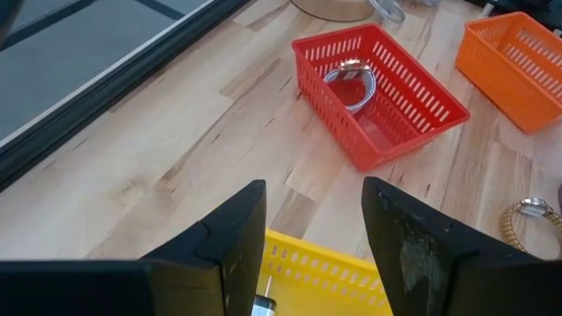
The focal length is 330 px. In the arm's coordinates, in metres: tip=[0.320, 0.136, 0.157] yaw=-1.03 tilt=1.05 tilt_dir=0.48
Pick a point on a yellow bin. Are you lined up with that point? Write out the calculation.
Yellow bin: pixel (315, 275)
Where the gripper would land if it went straight down: (278, 311)
Gap right in the image ≈ 0.023 m
Gap up in the image ≈ 0.017 m
Image right, in the arm's axes = (cos(yaw), sin(yaw)) = (cos(-1.03), sin(-1.03)) = (0.515, -0.857)
Image up, in the arm's axes = (-sin(yaw), cos(yaw)) = (0.857, 0.515)
Move = gap right · image right + gap up · image up = 0.023 · (0.515, -0.857) + 0.017 · (0.857, 0.515) = (0.026, -0.011) m
Goal = tip + move = (0.320, 0.136) + (0.026, -0.011) = (0.346, 0.125) m
Length of the move = √(0.026² + (-0.011)²) = 0.028 m
Lined up (within 0.02 m)? 0.028 ≥ 0.02, so no
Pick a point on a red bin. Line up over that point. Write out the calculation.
Red bin: pixel (407, 82)
Where the gripper would land if it went straight down: (278, 311)
Gap right in the image ≈ 0.130 m
Gap up in the image ≈ 0.216 m
Image right, in the arm's axes = (cos(yaw), sin(yaw)) = (cos(-1.03), sin(-1.03)) = (0.515, -0.857)
Image up, in the arm's axes = (-sin(yaw), cos(yaw)) = (0.857, 0.515)
Move = gap right · image right + gap up · image up = 0.130 · (0.515, -0.857) + 0.216 · (0.857, 0.515) = (0.252, 0.000) m
Goal = tip + move = (0.320, 0.136) + (0.252, 0.000) = (0.572, 0.136) m
Length of the move = √(0.252² + 0.000²) = 0.252 m
Lined up before moving (within 0.02 m)? 0.252 ≥ 0.02, so no
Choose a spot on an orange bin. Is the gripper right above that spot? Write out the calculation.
Orange bin: pixel (529, 62)
Where the gripper would land if it went straight down: (278, 311)
Gap right in the image ≈ 0.316 m
Gap up in the image ≈ 0.289 m
Image right, in the arm's axes = (cos(yaw), sin(yaw)) = (cos(-1.03), sin(-1.03)) = (0.515, -0.857)
Image up, in the arm's axes = (-sin(yaw), cos(yaw)) = (0.857, 0.515)
Move = gap right · image right + gap up · image up = 0.316 · (0.515, -0.857) + 0.289 · (0.857, 0.515) = (0.410, -0.122) m
Goal = tip + move = (0.320, 0.136) + (0.410, -0.122) = (0.730, 0.014) m
Length of the move = √(0.410² + (-0.122)²) = 0.428 m
Lined up (within 0.02 m)? 0.428 ≥ 0.02, so no
